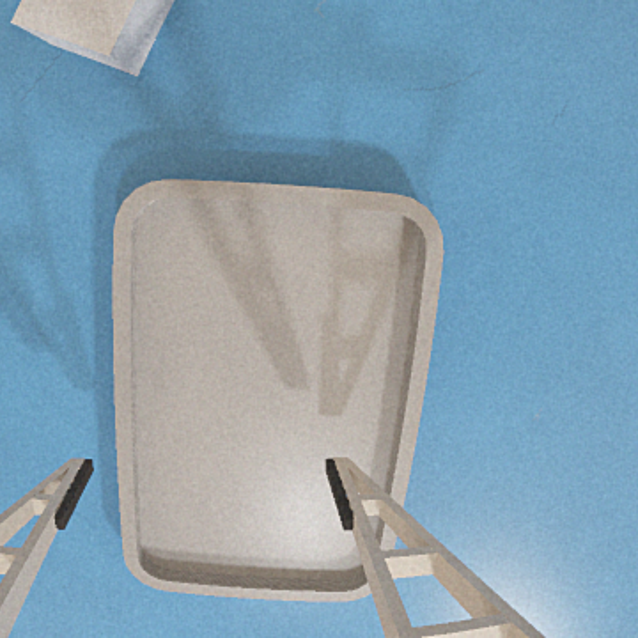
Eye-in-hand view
required end effector move to reach the cube at pixel (98, 27) (centimeters): left 2.5, up 12.0 and back 1.2
Vertical fingertip aim correction toward the tray at pixel (264, 378) (wrist cam): up
side shift to align with the tray at pixel (264, 378) (centimeters): right 1.7
depth of the tray at pixel (264, 378) (centimeters): 16.9
